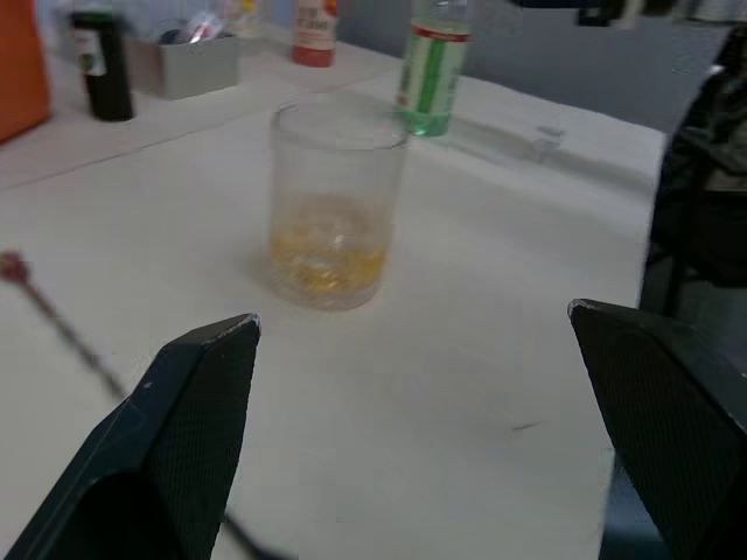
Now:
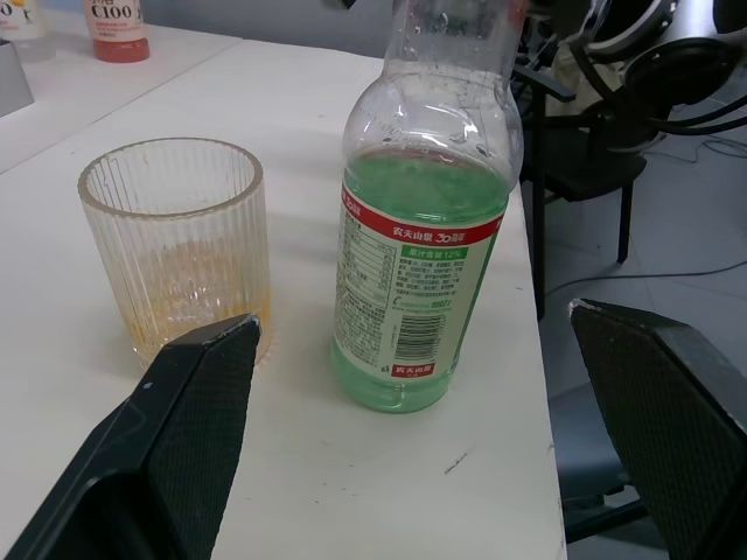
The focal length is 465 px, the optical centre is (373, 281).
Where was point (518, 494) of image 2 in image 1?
[567, 473]
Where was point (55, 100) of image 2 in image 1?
[253, 86]
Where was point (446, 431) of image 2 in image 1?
[512, 403]
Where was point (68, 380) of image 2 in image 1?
[218, 276]
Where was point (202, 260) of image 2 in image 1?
[344, 197]
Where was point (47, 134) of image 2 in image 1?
[241, 108]
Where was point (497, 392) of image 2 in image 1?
[571, 389]
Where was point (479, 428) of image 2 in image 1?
[544, 411]
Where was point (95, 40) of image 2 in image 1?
[294, 46]
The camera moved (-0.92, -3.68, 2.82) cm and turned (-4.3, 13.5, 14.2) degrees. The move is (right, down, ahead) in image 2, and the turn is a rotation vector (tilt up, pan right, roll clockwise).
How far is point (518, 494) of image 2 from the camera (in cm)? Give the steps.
In image 1: (567, 473)
Lens distortion: small
Without the rotation = (567, 473) rotated by (4.3, -13.5, -14.2) degrees = (478, 386)
Parallax in y = 386 − 494 = -108 px
Pixels from centre = 386 − 281 = 105 px
Depth = (focal length × move down − pixels from centre × move ahead) / parallax = (465 × (-3.68) − 105 × 2.82) / (-108) = (-1711.2 − 296.1) / (-108) = -2007.3 / (-108) = 18.6 cm
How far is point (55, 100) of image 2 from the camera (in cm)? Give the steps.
In image 1: (253, 86)
Lens distortion: small
Without the rotation = (253, 86) rotated by (4.3, -13.5, -14.2) degrees = (62, 75)
Parallax in y = 75 − 100 = -25 px
Pixels from centre = 75 − 281 = -206 px
Depth = (focal length × move down − pixels from centre × move ahead) / parallax = (465 × (-3.68) − (-206) × 2.82) / (-25) = (-1711.2 − (-580.92)) / (-25) = -1130.28 / (-25) = 45.2 cm
